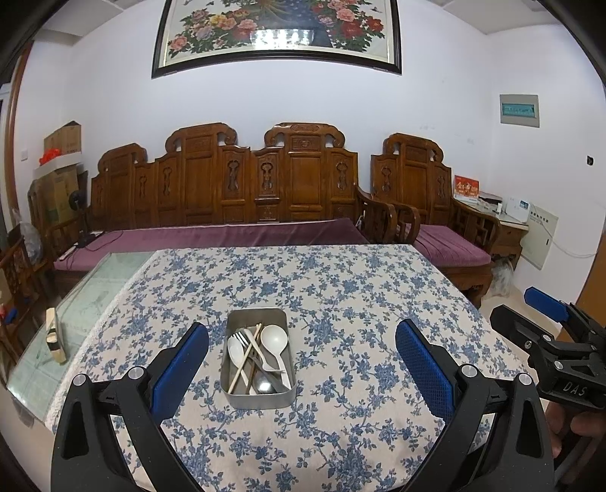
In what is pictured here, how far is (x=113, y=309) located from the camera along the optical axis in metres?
0.499

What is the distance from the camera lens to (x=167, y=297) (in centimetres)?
57.8

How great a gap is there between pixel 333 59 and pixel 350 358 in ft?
5.640

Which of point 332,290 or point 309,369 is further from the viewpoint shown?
point 332,290

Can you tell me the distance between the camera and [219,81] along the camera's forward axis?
3.846ft

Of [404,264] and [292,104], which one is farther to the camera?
[292,104]

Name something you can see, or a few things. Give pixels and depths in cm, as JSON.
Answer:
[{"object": "flowered tablecloth", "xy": [341, 302], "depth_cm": 59.8}, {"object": "metal spoon", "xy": [264, 385], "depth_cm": 36.2}, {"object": "fork", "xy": [242, 338], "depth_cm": 44.8}]

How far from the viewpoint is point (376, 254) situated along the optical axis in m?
0.857

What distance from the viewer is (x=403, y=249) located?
35.50 inches

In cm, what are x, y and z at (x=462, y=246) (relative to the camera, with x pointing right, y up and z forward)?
(96.7, 6.9, 117.4)

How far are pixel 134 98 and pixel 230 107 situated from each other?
842 mm

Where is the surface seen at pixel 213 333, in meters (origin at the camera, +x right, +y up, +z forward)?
(-0.201, -0.172, 0.479)

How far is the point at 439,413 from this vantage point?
0.201 ft

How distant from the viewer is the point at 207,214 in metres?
1.438

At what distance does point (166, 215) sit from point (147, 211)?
6.98 inches

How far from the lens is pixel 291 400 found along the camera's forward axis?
334 millimetres

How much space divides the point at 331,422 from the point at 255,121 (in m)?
1.593
